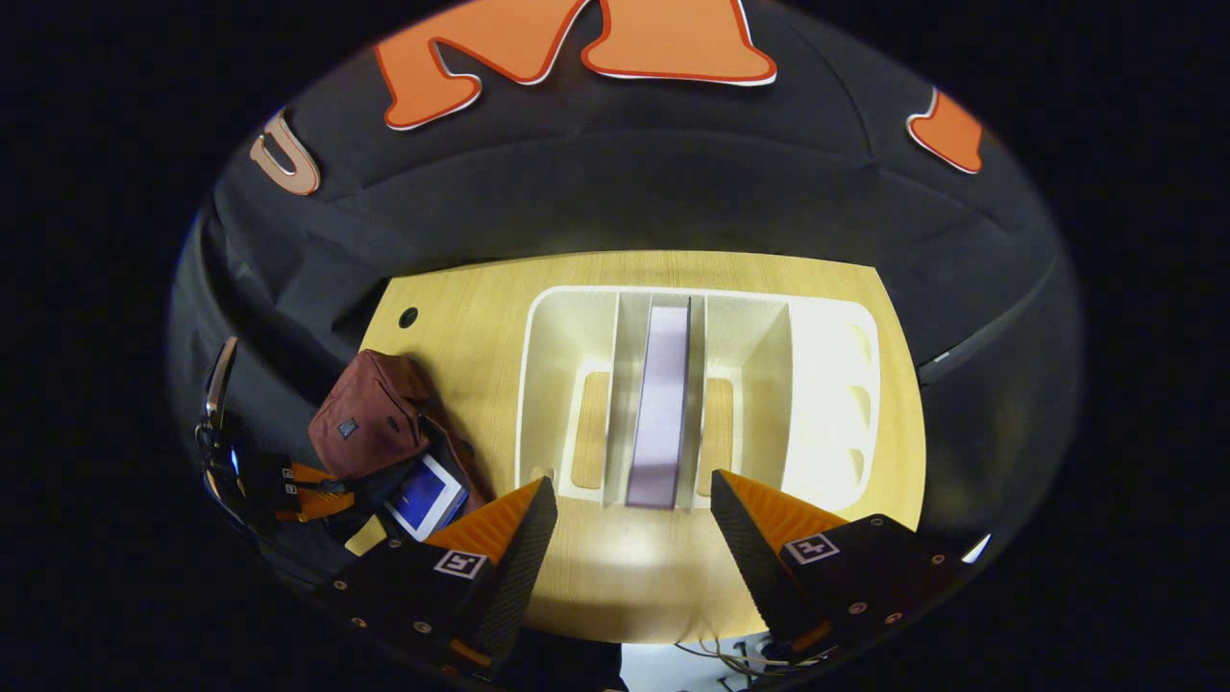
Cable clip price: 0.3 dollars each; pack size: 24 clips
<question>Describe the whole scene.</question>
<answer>A wide, round view looks down at a light wooden table with a cream divided organizer on it and a flat, pale purple piece standing in its middle section. A dark red bag and a device with a blue screen are at the left, and black and orange gripper jaws reach in from the bottom. Black cloth with large orange letters hangs behind the table.</answer>
<question>Can you estimate how wide the thing @ (661, 404) actually is? Tell me briefly.</question>
<answer>Width-wise, the thing @ (661, 404) comes in at 2.8cm.</answer>
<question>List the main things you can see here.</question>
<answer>Wooden table, cream divided tray, dark red bag, tablet-like device, gripper jaws, black cloth, orange letters</answer>
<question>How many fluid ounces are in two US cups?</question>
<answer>Two US cups hold 16 US fluid ounces.</answer>
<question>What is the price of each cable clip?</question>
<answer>0.3 dollars</answer>
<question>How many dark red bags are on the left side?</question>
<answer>One</answer>
